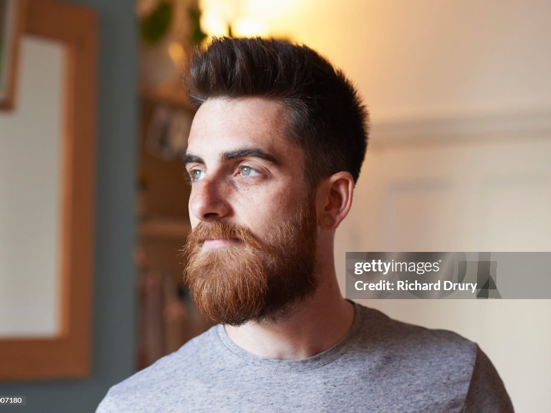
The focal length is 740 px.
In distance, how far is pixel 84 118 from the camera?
2.21 metres

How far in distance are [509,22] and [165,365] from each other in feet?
7.90

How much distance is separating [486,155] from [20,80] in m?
1.93

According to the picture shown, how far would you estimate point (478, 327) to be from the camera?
306 centimetres

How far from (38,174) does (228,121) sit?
1.16 metres

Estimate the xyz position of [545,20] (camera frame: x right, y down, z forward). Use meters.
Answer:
(1.11, -0.76, 3.01)

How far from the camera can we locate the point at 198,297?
1.12m

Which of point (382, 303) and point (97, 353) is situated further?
point (382, 303)

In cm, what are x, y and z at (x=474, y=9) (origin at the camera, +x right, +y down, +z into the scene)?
(85, -84, 315)

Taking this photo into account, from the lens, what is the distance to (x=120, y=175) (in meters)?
2.32

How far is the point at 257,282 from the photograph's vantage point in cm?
108

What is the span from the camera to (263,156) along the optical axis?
3.56 feet

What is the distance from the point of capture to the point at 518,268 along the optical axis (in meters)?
1.78

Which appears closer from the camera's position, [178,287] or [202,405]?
[202,405]

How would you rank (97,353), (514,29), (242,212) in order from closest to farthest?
(242,212), (97,353), (514,29)

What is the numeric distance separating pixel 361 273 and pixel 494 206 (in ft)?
6.09

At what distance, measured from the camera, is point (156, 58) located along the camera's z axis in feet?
9.70

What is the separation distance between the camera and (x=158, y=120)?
3.17m

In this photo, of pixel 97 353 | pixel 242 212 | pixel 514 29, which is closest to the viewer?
pixel 242 212

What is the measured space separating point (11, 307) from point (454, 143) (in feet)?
6.51

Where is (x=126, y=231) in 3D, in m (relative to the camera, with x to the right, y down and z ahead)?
(-0.47, 0.08, 2.32)

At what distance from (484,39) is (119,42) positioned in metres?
1.60

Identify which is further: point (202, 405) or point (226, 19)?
point (226, 19)
